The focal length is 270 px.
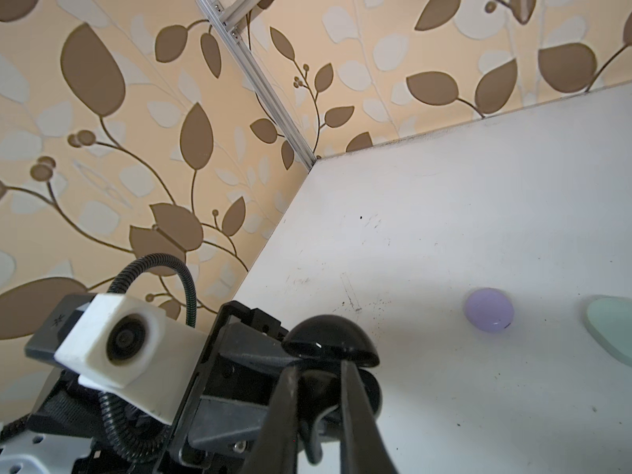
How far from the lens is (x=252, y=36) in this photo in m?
0.683

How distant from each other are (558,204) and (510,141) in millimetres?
168

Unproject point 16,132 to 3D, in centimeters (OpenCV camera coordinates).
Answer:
(-49.1, -16.0, 43.6)

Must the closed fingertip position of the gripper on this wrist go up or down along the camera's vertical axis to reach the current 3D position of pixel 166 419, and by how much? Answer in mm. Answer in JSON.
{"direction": "down", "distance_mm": 52}

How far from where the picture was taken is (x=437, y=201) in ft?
1.592

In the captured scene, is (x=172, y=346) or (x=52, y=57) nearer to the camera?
(x=172, y=346)

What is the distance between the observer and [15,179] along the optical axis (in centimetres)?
43.7

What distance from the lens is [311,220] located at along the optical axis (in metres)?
0.670

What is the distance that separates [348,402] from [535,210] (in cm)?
43.4

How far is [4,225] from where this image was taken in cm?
42.9

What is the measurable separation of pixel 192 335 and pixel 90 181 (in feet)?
1.643

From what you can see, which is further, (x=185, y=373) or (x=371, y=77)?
(x=371, y=77)

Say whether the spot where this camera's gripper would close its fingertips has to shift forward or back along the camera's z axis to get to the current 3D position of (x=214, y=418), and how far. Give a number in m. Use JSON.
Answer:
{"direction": "forward", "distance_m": 0.051}

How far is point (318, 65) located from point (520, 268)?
1.981 feet

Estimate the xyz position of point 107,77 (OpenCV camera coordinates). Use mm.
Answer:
(-412, -296, 521)

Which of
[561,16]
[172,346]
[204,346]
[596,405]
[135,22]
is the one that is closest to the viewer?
[172,346]

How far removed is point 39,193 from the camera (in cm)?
45.7

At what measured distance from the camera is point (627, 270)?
28.2 cm

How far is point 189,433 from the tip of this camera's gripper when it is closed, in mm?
101

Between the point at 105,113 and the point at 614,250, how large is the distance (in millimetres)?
819

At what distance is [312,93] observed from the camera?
729 millimetres

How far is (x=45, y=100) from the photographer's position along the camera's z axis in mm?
458

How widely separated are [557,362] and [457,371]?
95mm

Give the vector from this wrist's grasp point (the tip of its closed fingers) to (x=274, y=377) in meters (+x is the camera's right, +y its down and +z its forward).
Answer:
(-0.028, 0.043, 0.090)

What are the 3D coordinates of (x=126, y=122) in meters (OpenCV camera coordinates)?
(-0.390, -0.222, 0.546)

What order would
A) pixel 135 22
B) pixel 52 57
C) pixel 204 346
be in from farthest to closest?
pixel 135 22, pixel 52 57, pixel 204 346

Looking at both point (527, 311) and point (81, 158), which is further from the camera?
point (81, 158)
